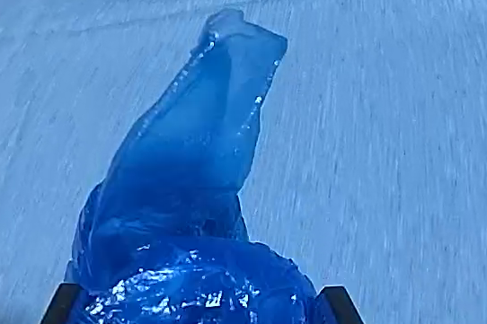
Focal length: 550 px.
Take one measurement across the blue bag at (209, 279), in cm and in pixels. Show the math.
Real span ≈ 4.7 cm
Endpoints: (88, 295), (298, 269)
Span in pixels = sqrt((298 - 88)^2 + (295 - 269)^2) = 212 px
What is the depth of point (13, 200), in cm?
35.1
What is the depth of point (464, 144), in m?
0.237
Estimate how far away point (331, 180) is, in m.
0.258
